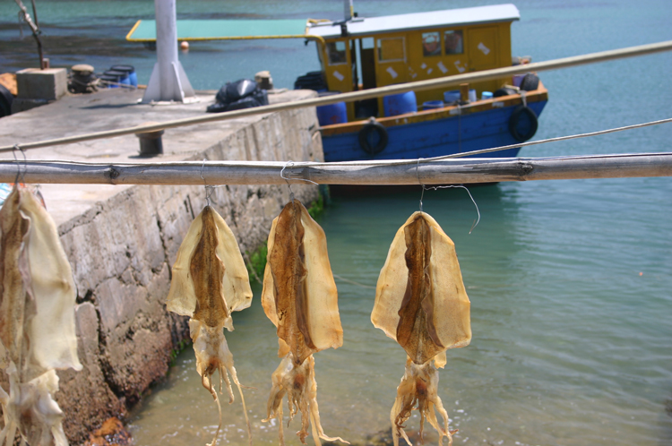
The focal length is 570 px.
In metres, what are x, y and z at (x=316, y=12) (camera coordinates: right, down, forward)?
(-1.34, -14.62, 39.47)

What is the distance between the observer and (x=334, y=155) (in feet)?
35.4

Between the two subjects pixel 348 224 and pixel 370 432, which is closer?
pixel 370 432

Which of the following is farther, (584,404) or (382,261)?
(382,261)

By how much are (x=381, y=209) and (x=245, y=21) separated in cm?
563

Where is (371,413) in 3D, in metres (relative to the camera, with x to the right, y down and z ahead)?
(0.31, 1.64, 4.90)

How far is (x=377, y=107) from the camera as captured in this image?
1158 cm

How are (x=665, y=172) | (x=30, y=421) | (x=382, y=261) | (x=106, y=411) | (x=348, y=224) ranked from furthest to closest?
(x=348, y=224) > (x=382, y=261) > (x=106, y=411) > (x=30, y=421) > (x=665, y=172)

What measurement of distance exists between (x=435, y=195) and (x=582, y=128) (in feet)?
21.6

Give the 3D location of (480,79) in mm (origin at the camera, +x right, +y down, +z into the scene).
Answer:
(359, -357, 1408)

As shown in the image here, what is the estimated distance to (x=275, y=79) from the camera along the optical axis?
21.9 m

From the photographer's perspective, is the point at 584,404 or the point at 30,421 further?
the point at 584,404

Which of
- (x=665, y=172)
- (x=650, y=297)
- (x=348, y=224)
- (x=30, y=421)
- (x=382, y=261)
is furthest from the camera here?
(x=348, y=224)

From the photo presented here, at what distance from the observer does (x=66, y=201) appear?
15.6 ft

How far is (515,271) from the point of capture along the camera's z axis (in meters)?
7.69

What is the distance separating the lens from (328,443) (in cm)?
446

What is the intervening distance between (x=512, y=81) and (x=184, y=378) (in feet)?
31.6

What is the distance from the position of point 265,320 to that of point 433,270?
4870mm

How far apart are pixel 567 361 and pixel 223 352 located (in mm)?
4609

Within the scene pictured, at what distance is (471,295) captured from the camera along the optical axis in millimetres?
7020

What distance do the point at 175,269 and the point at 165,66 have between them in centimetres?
852

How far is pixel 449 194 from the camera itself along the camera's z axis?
35.9 ft

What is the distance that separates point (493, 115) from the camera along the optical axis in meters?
10.4
